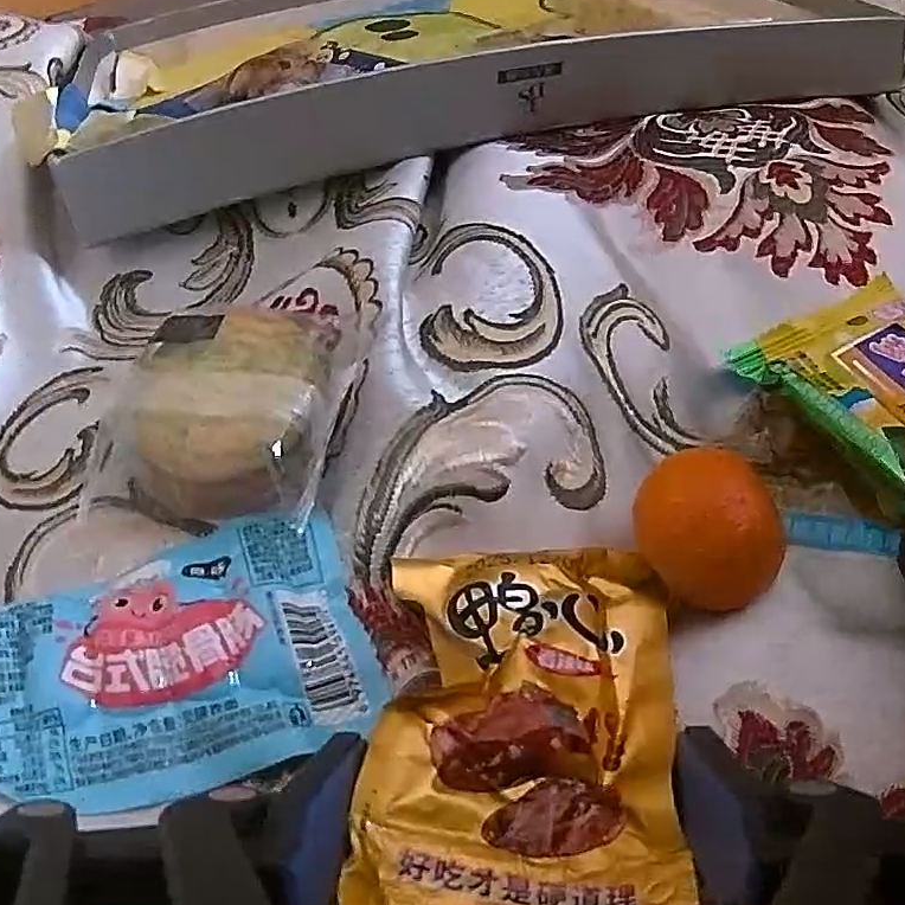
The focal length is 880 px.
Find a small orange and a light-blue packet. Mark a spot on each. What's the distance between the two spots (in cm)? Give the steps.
Small orange: pixel (708, 526), depth: about 18.5 cm
Light-blue packet: pixel (196, 671), depth: about 16.8 cm
Gap across the image: about 11.0 cm
Depth gap = 18.5 - 16.8 = 1.7 cm
Distance = sqrt(gap across the image^2 + depth gap^2) = sqrt(11.0^2 + 1.7^2) = 11.1 cm
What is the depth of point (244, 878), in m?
0.079
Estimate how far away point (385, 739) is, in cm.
15.1
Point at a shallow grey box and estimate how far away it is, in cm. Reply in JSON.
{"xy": [841, 45], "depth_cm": 30.9}
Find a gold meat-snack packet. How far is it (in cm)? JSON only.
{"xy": [518, 836], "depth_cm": 13.8}
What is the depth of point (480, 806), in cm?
14.3
